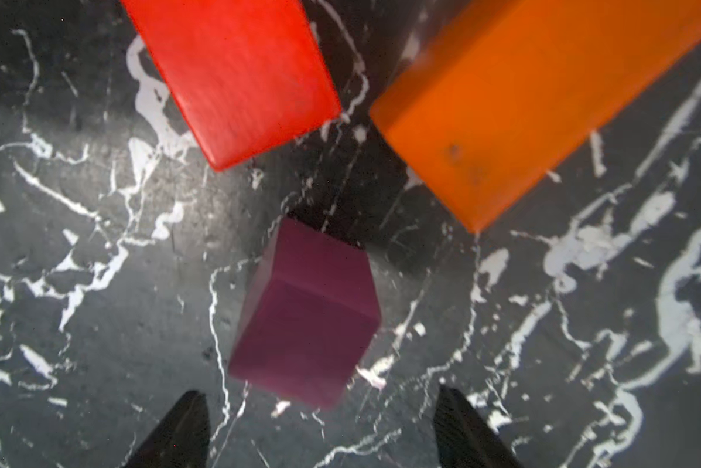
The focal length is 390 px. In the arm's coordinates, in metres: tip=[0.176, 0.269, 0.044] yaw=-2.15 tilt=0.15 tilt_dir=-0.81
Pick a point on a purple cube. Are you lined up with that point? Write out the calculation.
Purple cube: pixel (307, 317)
Where the gripper would land: (347, 399)
Error right in the image ≈ -0.009 m
Error up in the image ≈ 0.024 m
Image right, in the arm's axes = (cos(yaw), sin(yaw)) = (cos(-2.15), sin(-2.15)) = (-0.547, -0.837)
Image up, in the arm's axes = (-sin(yaw), cos(yaw)) = (0.837, -0.547)
Move = error right * image right + error up * image up = -0.009 * (-0.547, -0.837) + 0.024 * (0.837, -0.547) = (0.025, -0.006) m
Goal = tip + move = (0.176, 0.269) + (0.025, -0.006) = (0.201, 0.263) m
Distance to move = sqrt(0.025^2 + (-0.006)^2) = 0.026 m
Lined up (within 0.02 m)? 0.026 >= 0.02, so no
